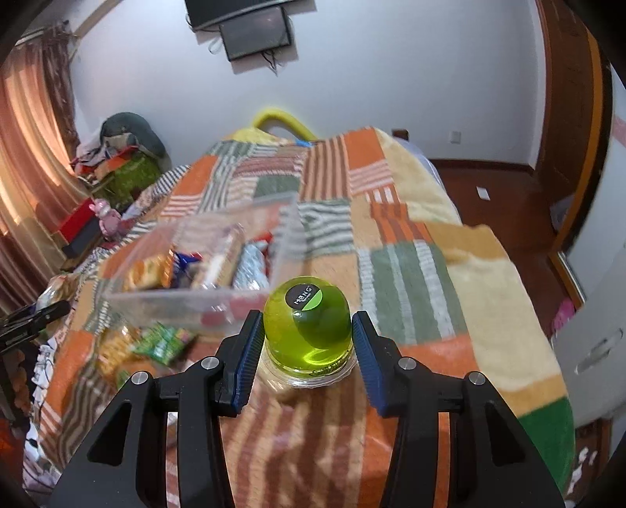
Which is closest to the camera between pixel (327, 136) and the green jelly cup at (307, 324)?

The green jelly cup at (307, 324).

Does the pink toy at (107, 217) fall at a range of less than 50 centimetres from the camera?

Nope.

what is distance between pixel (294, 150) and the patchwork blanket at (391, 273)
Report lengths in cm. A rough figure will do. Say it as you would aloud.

Sixty-four centimetres.

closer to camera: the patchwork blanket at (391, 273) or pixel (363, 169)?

The patchwork blanket at (391, 273).

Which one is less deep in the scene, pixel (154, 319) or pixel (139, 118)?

Pixel (154, 319).

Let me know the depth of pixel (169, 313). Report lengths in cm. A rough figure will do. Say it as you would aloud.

Twenty-three centimetres.

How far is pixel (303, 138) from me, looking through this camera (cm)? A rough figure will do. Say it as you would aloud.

One hundred forty-five centimetres.

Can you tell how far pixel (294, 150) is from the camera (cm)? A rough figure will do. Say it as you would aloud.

Seventy-five centimetres.

